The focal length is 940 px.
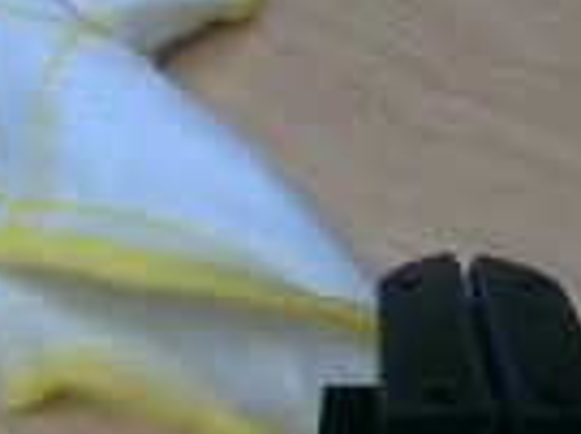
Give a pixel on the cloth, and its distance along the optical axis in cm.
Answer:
(169, 363), 17.5 cm

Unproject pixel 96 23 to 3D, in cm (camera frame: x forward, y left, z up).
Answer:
(24.0, 4.7, 4.7)

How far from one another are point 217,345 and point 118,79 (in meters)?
0.064

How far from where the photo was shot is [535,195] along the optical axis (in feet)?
0.663

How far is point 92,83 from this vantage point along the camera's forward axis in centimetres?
20.3

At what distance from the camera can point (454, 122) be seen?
22.2cm

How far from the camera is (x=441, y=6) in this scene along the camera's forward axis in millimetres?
254

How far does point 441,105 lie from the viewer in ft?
0.745

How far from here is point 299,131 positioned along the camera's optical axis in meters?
0.229

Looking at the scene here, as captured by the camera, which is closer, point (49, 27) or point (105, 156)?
point (105, 156)

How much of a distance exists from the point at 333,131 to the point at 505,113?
0.135 feet

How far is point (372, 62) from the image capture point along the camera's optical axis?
24.3 cm

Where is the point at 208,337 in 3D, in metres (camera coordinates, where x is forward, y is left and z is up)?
(0.174, 0.015, -0.022)

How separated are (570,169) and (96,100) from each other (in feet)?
0.338

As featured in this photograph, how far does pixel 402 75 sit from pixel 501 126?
0.032m

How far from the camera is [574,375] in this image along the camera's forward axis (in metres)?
0.079
